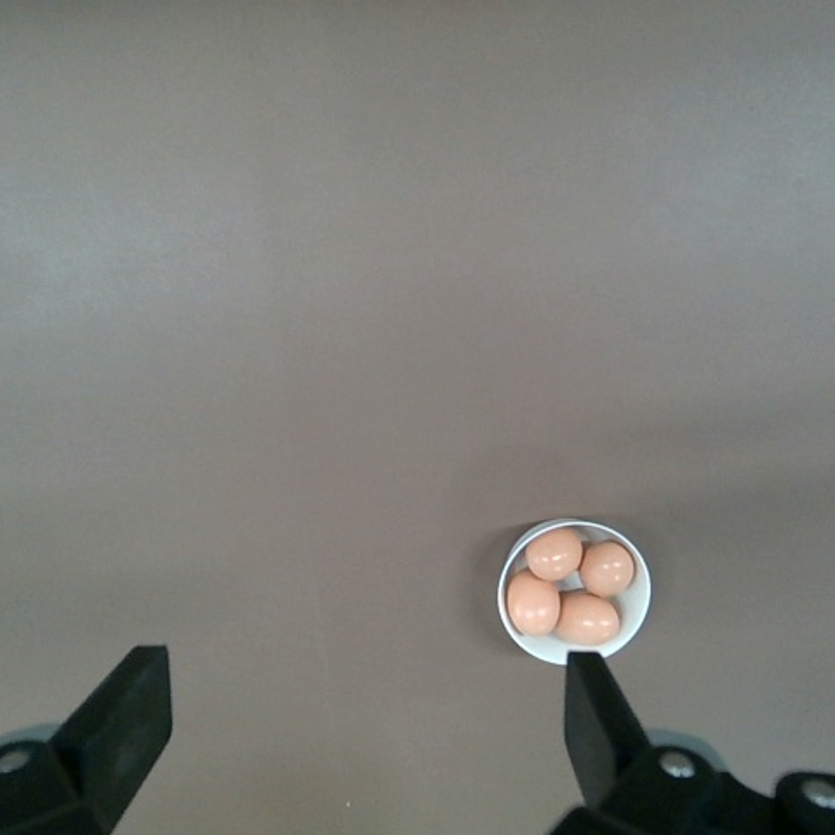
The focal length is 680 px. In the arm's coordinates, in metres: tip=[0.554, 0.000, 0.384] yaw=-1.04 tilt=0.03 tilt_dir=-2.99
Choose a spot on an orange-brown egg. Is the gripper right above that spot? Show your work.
Orange-brown egg: pixel (590, 618)
Where the gripper would land: (404, 427)
Error right in the picture ≈ 0.143 m
Error up in the picture ≈ -0.144 m
Picture right, in the arm's axes = (cos(yaw), sin(yaw)) = (cos(-1.04), sin(-1.04)) = (0.506, -0.862)
Picture up, in the arm's axes = (-sin(yaw), cos(yaw)) = (0.862, 0.506)
Move = error right * picture right + error up * picture up = 0.143 * (0.506, -0.862) + (-0.144) * (0.862, 0.506) = (-0.052, -0.196) m
Goal = tip + move = (0.554, 0.000) + (-0.052, -0.196) = (0.502, -0.196) m
Length of the move = sqrt((-0.052)^2 + (-0.196)^2) = 0.203 m
Lined up (within 0.02 m)? 0.203 >= 0.02, so no
